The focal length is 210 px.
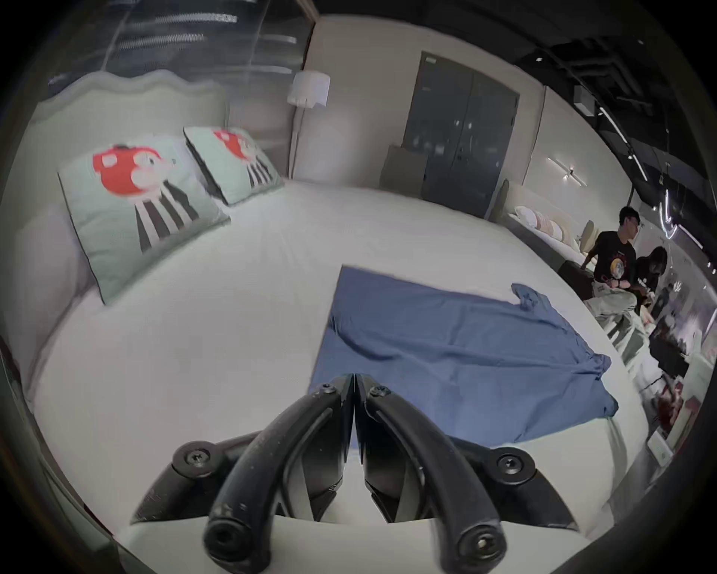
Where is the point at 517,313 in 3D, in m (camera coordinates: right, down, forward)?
(0.359, 0.060, 0.393)

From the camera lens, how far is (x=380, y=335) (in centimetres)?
29.4

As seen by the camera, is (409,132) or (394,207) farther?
(409,132)

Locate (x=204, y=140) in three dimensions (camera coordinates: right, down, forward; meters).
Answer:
(-0.575, -0.545, 0.528)

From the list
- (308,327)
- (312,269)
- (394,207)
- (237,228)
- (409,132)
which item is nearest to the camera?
(308,327)

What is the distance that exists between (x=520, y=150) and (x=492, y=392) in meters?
3.40

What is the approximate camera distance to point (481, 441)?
179 millimetres

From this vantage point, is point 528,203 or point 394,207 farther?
point 528,203

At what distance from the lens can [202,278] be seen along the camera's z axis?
0.32 metres

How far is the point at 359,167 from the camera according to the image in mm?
2371

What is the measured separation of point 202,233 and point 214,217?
0.186ft

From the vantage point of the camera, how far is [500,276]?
541mm

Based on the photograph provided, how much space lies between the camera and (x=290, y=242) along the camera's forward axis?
473 millimetres

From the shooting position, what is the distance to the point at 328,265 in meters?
0.42

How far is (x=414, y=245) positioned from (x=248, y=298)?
445 millimetres

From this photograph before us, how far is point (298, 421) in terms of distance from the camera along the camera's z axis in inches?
2.52

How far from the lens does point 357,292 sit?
0.36 meters

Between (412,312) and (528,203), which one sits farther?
(528,203)

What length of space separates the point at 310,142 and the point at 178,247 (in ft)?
8.15

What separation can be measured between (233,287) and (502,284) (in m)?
0.64

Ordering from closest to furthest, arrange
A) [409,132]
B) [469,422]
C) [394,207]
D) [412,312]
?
[469,422]
[412,312]
[394,207]
[409,132]

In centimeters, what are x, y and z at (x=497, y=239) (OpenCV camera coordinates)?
(68.0, -23.1, 88.5)

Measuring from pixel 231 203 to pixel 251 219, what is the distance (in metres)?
0.18
